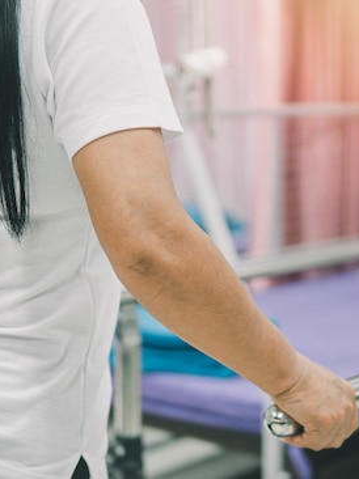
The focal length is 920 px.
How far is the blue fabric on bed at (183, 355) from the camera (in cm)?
207.2
